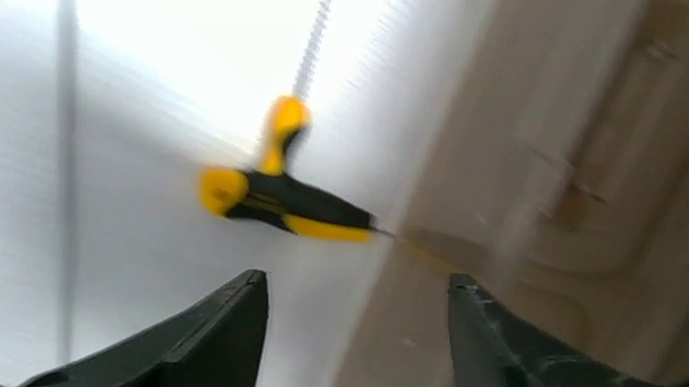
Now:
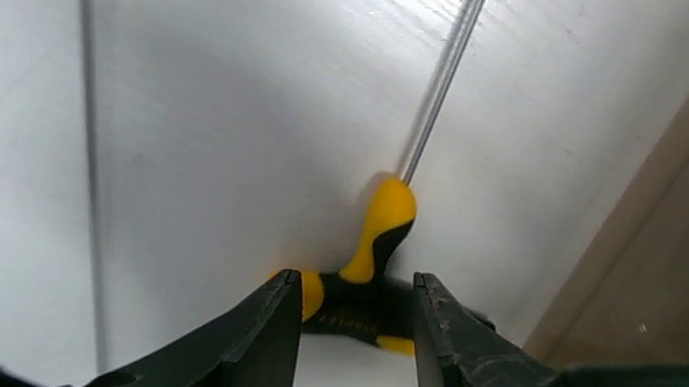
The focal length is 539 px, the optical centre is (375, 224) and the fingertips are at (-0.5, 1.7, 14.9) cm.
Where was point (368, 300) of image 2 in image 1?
[278, 189]
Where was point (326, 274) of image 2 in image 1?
[246, 171]
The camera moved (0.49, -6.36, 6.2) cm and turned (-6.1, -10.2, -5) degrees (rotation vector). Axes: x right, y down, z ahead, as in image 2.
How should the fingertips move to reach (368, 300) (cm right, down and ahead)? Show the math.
Same point in image 1: (278, 189)
Lens distortion: small
Without the rotation = (278, 189) rotated by (6.1, 10.2, 5) degrees = (380, 127)
Parallax in y = 127 - 300 = -173 px
Pixels from centre = 127 - 224 = -97 px
Depth = (focal length * move down - pixels from centre * move ahead) / parallax = (539 * (-6.36) - (-97) * 6.2) / (-173) = (-3428.04 - (-601.4)) / (-173) = -2826.64 / (-173) = 16.3 cm
Right of the camera = (x - centre x) * depth / focal length = (368 - 375) * 16.3 / 539 = -0.2 cm
Down from the camera = (y - centre y) * depth / focal length = (300 - 224) * 16.3 / 539 = 2.3 cm
Offset = (right, down, depth) - fingertips = (-0.2, 2.3, 16.3) - (-0.5, 1.7, 14.9) = (0.3, 0.6, 1.4) cm
Is that point where the fingertips would close? maybe
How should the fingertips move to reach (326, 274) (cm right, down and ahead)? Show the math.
Same point in image 1: (246, 171)
Lens distortion: small
Without the rotation = (246, 171) rotated by (6.1, 10.2, 5) degrees = (350, 107)
Parallax in y = 107 - 274 = -167 px
Pixels from centre = 107 - 224 = -117 px
Depth = (focal length * move down - pixels from centre * move ahead) / parallax = (539 * (-6.36) - (-117) * 6.2) / (-167) = (-3428.04 - (-725.4)) / (-167) = -2702.64 / (-167) = 16.2 cm
Right of the camera = (x - centre x) * depth / focal length = (326 - 375) * 16.2 / 539 = -1.5 cm
Down from the camera = (y - centre y) * depth / focal length = (274 - 224) * 16.2 / 539 = 1.5 cm
Offset = (right, down, depth) - fingertips = (-1.5, 1.5, 16.2) - (-0.5, 1.7, 14.9) = (-1.0, -0.2, 1.3) cm
Is that point where the fingertips would close? maybe
